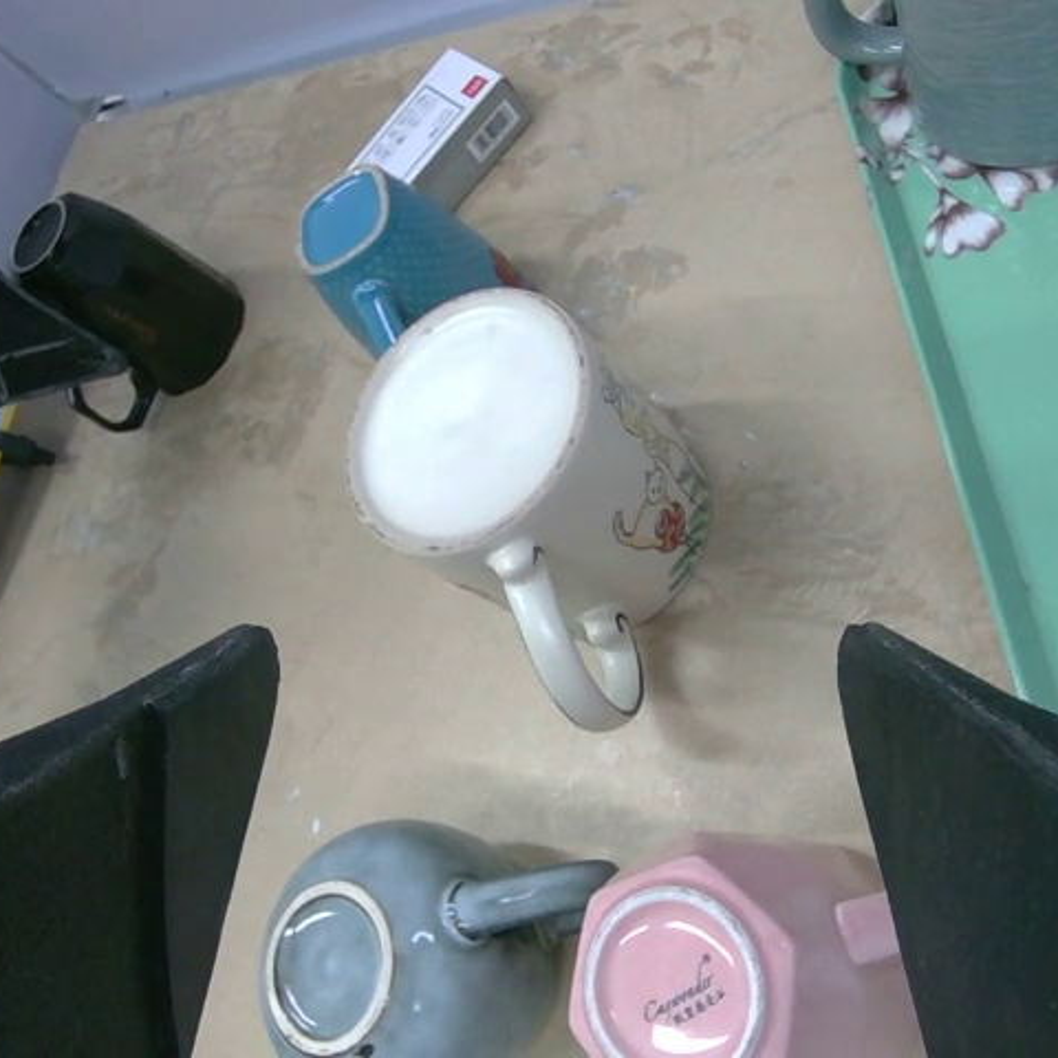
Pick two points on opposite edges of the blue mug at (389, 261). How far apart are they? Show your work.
Actual size ~ 6.7 cm
Endpoints: (329, 304), (455, 217)
Size in the image = sqrt((455 - 329)**2 + (304 - 217)**2) = 153 px
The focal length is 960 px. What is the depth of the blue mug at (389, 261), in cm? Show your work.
Distance from the camera = focal length * actual size / size in the image = 960 * 6.7 / 153 = 42.0 cm
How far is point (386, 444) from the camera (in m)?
0.34
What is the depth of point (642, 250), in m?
0.46
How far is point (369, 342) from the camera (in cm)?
43.9
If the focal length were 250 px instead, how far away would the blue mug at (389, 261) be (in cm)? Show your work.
Distance from the camera = focal length * actual size / size in the image = 250 * 6.7 / 153 = 10.9 cm
